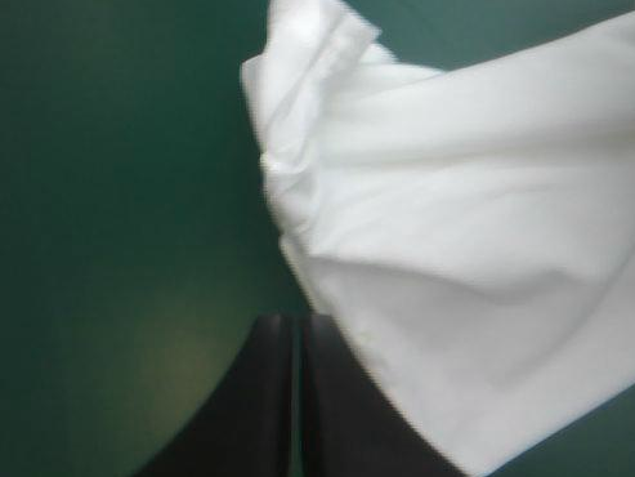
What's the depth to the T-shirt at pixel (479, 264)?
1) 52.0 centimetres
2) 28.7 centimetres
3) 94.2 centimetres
2)
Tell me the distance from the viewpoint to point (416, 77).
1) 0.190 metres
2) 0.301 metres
2)
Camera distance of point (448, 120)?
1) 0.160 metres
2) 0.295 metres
2)
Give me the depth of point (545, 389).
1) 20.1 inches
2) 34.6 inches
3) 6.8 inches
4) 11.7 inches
4)
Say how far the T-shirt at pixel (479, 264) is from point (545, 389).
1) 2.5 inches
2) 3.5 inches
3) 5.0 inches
1)
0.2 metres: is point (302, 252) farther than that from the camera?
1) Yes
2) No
1)
